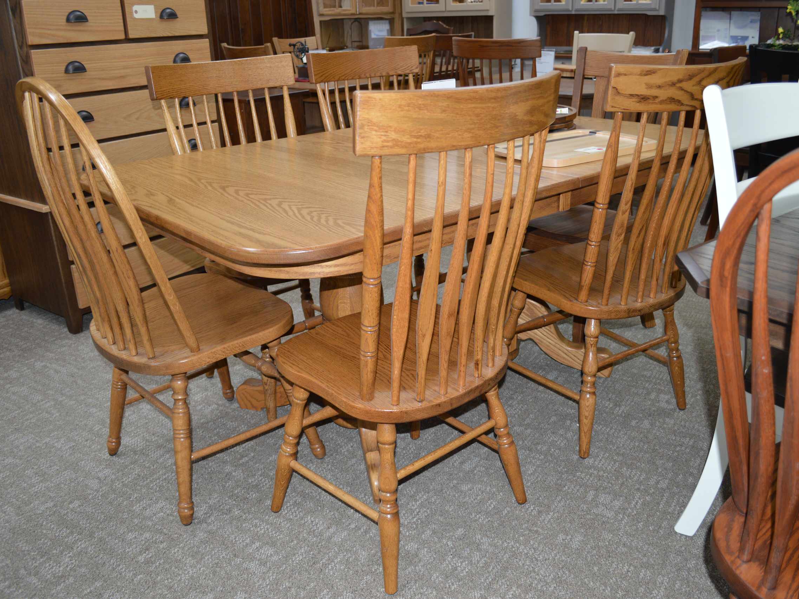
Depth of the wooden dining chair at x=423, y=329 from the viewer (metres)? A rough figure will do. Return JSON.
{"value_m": 2.2}
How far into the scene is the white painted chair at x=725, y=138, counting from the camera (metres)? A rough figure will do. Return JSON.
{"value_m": 2.2}
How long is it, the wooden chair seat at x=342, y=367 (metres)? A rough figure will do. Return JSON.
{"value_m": 0.5}
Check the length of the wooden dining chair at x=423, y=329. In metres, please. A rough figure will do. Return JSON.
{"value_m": 1.1}
